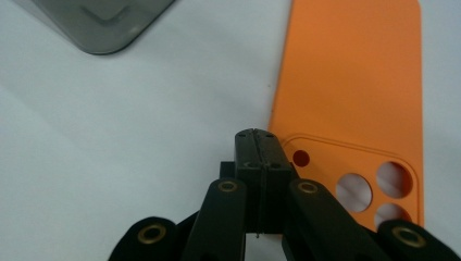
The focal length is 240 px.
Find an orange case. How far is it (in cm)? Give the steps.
Location: (346, 120)
Edge pixels: (272, 115), (421, 115)
Size in pixels = 421 − 272 = 149 px
Real size ≈ 8.1 cm
Distance = focal length × real size / size in pixels = 240 × 8.1 / 149 = 13.0 cm
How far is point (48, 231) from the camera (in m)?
0.108
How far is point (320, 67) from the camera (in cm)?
13.0
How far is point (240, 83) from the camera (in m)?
0.131
